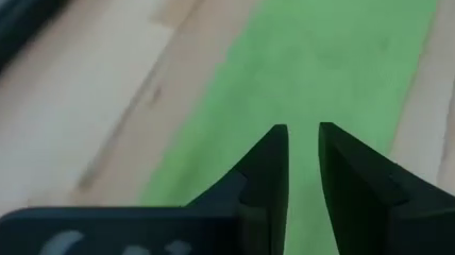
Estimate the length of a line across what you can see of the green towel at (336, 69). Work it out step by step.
True size ≈ 10.8 cm
Edges: (244, 28), (403, 99)
Apparent size = √((403 - 244)² + (99 - 28)²) = 174 px
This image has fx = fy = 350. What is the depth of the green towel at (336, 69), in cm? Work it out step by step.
Depth = focal length × true size / apparent size = 350 × 10.8 / 174 = 21.7 cm
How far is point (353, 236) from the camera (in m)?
0.074
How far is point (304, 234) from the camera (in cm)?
16.3
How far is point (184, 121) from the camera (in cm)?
19.8
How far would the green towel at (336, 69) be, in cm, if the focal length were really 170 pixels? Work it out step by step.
Depth = focal length × true size / apparent size = 170 × 10.8 / 174 = 10.6 cm
